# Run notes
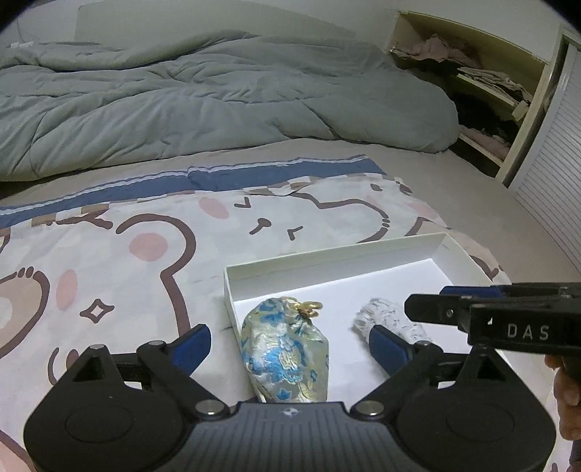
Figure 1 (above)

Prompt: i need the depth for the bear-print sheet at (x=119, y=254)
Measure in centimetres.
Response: Around 25.1 cm.

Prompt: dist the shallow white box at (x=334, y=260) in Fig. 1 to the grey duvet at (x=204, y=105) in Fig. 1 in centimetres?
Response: The distance is about 42.8 cm.

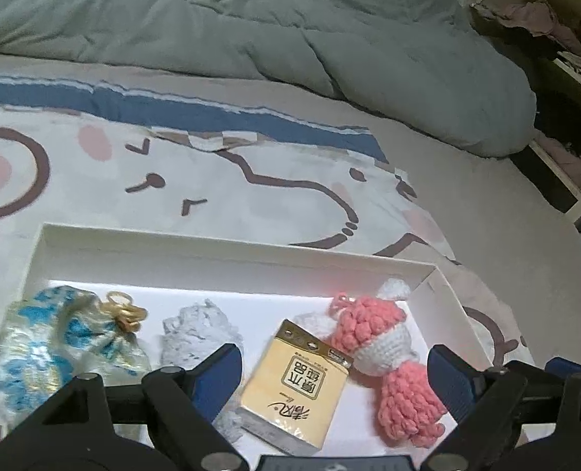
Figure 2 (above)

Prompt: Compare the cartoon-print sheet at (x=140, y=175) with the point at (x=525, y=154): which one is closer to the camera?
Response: It looks like the cartoon-print sheet at (x=140, y=175) is nearer.

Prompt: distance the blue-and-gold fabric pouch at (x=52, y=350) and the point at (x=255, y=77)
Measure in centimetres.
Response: About 53.4 cm apart.

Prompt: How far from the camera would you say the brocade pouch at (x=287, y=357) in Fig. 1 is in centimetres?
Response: I'd say 15.7 cm.

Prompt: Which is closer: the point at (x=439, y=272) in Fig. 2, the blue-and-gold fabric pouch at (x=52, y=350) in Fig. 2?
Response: The blue-and-gold fabric pouch at (x=52, y=350) in Fig. 2 is closest.

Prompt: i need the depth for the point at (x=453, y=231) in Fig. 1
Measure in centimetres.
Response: 41.9 cm, roughly.

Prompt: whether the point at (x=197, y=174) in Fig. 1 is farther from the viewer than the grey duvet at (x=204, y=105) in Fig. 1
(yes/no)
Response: no

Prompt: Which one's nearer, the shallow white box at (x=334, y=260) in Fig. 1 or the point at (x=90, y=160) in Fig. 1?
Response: Going with the shallow white box at (x=334, y=260) in Fig. 1.

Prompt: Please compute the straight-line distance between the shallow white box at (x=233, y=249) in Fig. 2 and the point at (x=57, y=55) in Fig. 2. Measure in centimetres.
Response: I get 40.5 cm.

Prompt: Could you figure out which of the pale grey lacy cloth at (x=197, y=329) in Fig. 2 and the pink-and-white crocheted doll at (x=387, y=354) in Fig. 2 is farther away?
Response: The farther one is the pink-and-white crocheted doll.

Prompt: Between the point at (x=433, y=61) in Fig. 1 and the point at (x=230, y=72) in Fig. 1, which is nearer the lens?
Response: Going with the point at (x=230, y=72) in Fig. 1.

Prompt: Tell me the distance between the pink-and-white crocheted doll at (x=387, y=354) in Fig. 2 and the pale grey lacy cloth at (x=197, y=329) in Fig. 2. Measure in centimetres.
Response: approx 12.4 cm

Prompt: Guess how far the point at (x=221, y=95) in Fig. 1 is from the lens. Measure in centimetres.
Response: Estimated at 48.1 cm.

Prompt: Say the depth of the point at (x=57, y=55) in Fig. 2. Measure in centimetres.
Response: Roughly 40.0 cm.

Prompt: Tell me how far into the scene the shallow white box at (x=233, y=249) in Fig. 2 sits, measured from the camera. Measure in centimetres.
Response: It's 24.6 cm away.

